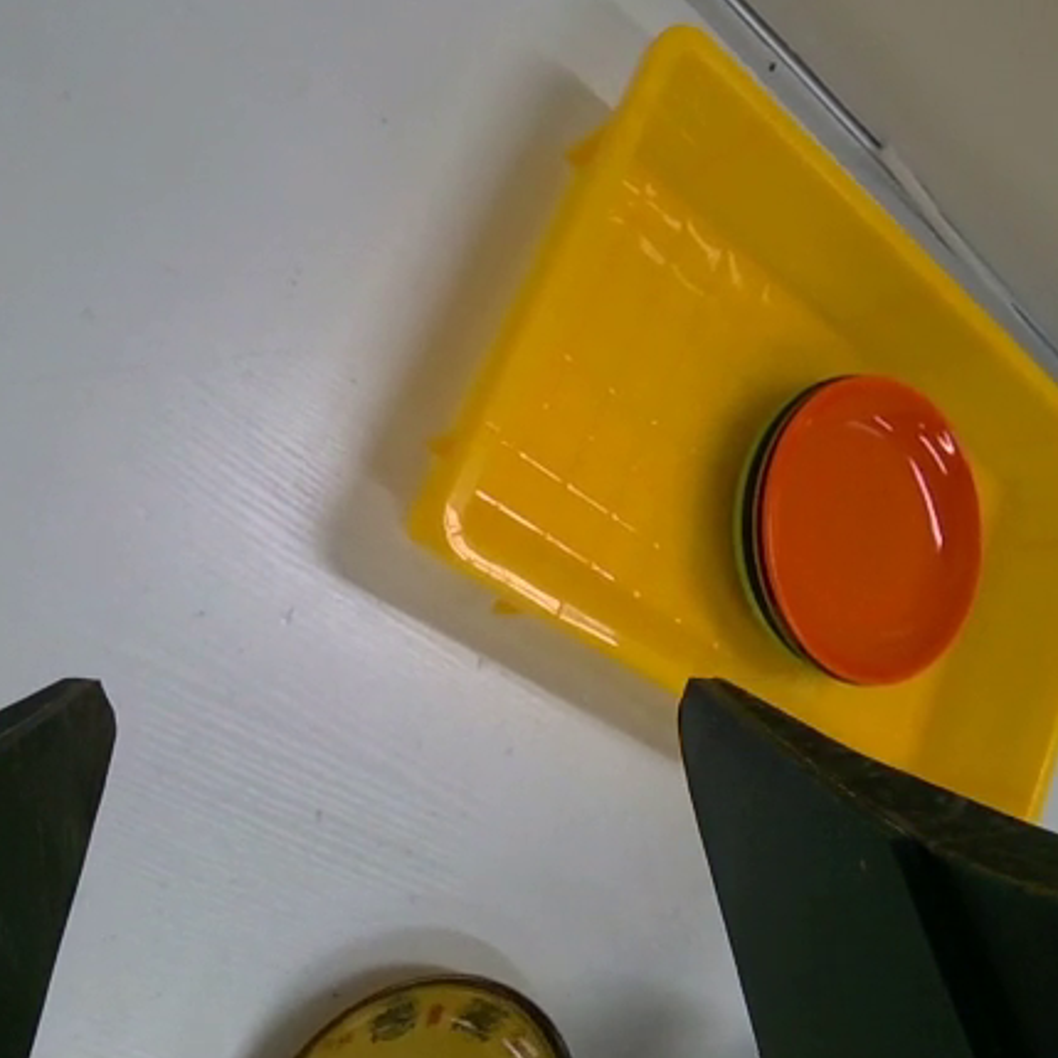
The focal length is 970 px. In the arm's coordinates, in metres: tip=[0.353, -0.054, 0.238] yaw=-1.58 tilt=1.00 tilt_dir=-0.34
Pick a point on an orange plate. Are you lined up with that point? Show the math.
Orange plate: pixel (869, 494)
Where the gripper would land if it went straight down: (140, 657)
Offset right in the picture: about 0.351 m
Offset up in the picture: about 0.074 m
Picture right, in the arm's axes = (cos(yaw), sin(yaw)) = (cos(-1.58), sin(-1.58)) = (-0.009, -1.000)
Picture up, in the arm's axes = (-sin(yaw), cos(yaw)) = (1.000, -0.009)
Move = offset right * picture right + offset up * picture up = 0.351 * (-0.009, -1.000) + 0.074 * (1.000, -0.009) = (0.071, -0.352) m
Goal = tip + move = (0.353, -0.054) + (0.071, -0.352) = (0.424, -0.406) m
Length of the move = sqrt(0.071^2 + (-0.352)^2) = 0.359 m
Lined up (within 0.02 m)? 0.359 >= 0.02, so no
